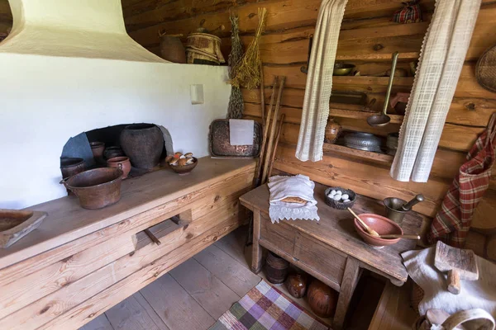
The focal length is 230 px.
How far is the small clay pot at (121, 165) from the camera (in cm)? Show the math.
Opposite edges: (107, 165), (131, 165)
Real size ≈ 15.6 cm
Size in pixels = 131 - 107 = 24 px
Depth = focal length * real size / size in pixels = 230 * 15.6 / 24 = 149.5 cm
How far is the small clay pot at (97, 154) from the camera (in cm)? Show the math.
Opposite edges: (97, 141), (97, 164)
Real size ≈ 16.5 cm
Size in pixels = 164 - 141 = 23 px
Depth = focal length * real size / size in pixels = 230 * 16.5 / 23 = 165.0 cm
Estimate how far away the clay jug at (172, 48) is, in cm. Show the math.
Opposite edges: (173, 34), (173, 62)
Real size ≈ 21.3 cm
Size in pixels = 62 - 34 = 28 px
Depth = focal length * real size / size in pixels = 230 * 21.3 / 28 = 175.0 cm
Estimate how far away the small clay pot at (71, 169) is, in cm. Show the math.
Opposite edges: (60, 167), (85, 167)
Real size ≈ 15.1 cm
Size in pixels = 85 - 60 = 25 px
Depth = focal length * real size / size in pixels = 230 * 15.1 / 25 = 138.9 cm
